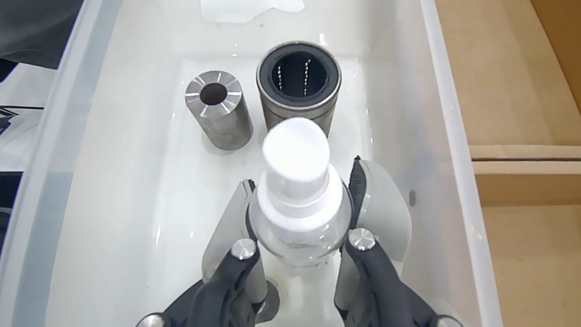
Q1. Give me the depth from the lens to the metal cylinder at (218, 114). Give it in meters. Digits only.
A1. 0.172

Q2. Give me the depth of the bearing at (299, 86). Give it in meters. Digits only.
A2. 0.188

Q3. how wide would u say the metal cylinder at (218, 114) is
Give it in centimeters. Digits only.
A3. 3.6

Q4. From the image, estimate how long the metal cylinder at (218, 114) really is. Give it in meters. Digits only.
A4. 0.060

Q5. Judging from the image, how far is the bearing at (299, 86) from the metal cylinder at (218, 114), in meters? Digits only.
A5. 0.060

